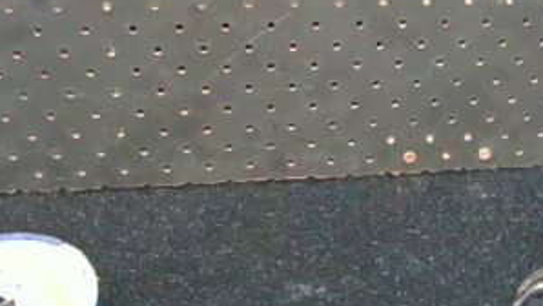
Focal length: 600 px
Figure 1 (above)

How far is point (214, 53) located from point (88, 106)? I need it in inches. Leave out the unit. 3.2
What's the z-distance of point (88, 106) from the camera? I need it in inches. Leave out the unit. 14.0
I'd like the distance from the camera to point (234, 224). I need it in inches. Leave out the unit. 14.0
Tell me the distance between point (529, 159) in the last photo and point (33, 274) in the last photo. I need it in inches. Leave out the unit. 12.3
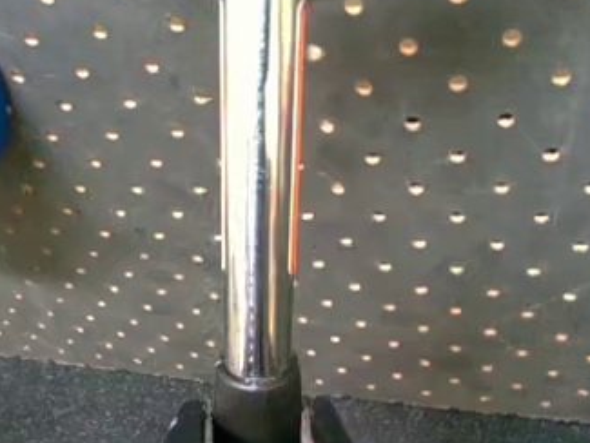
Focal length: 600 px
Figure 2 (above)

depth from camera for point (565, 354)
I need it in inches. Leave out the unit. 9.6
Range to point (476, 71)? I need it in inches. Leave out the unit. 6.4
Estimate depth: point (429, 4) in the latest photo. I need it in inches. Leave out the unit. 6.0
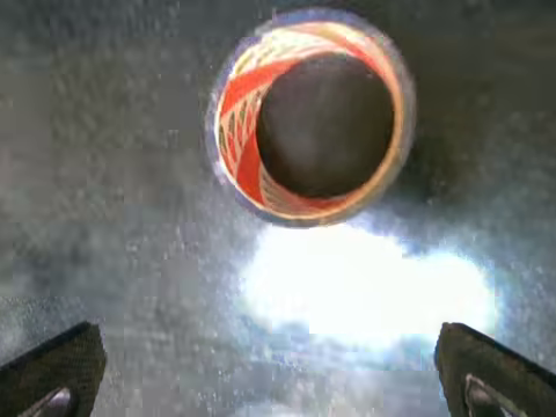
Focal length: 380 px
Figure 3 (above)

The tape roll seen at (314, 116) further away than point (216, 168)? yes
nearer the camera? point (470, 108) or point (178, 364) point (470, 108)
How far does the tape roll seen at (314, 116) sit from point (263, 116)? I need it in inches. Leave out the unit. 1.2
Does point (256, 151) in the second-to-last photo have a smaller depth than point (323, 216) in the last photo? yes
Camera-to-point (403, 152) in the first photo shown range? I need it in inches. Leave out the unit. 15.3
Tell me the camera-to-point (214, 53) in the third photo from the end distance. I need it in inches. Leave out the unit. 13.5
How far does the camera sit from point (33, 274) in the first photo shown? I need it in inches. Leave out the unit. 10.9
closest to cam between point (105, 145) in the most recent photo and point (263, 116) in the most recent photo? point (263, 116) in the most recent photo
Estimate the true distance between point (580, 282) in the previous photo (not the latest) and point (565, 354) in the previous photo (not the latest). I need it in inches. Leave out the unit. 1.8
